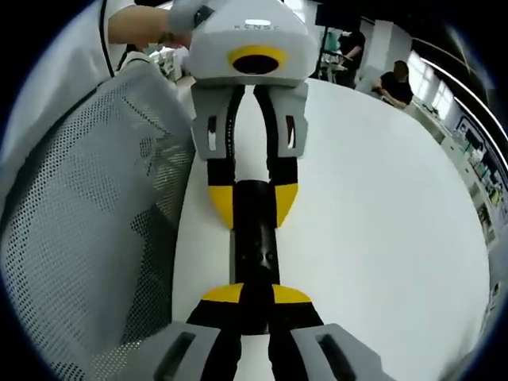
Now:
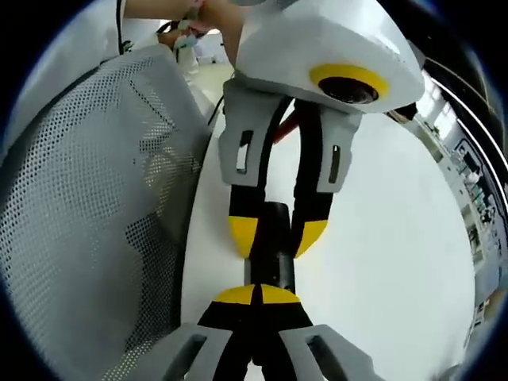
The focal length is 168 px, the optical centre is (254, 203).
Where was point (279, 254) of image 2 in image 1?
[259, 224]
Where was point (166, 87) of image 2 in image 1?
[155, 98]
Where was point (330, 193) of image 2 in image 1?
[292, 157]
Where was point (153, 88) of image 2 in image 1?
[144, 100]
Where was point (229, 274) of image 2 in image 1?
[216, 245]
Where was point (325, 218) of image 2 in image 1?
[294, 182]
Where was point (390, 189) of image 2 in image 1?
[379, 163]
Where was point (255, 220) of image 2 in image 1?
[230, 188]
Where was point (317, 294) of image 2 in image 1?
[303, 262]
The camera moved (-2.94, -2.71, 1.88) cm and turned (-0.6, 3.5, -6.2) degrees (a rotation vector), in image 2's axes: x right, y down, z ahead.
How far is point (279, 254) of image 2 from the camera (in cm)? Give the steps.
Same point in image 1: (259, 224)
Lens distortion: small
Without the rotation = (259, 224) rotated by (0.6, -3.5, 6.2) degrees = (247, 222)
Parallax in x = 247 - 279 = -32 px
Pixels from centre = 247 - 254 = -7 px
Depth = (focal length * move right - pixels from centre * move ahead) / parallax = (168 * (-2.94) - (-7) * 1.88) / (-32) = (-493.92 - (-13.16)) / (-32) = -480.76 / (-32) = 15.0 cm
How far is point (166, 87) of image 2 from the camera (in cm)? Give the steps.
Same point in image 1: (155, 98)
Lens distortion: too large to triangulate
Estimated depth ~ 14.6 cm
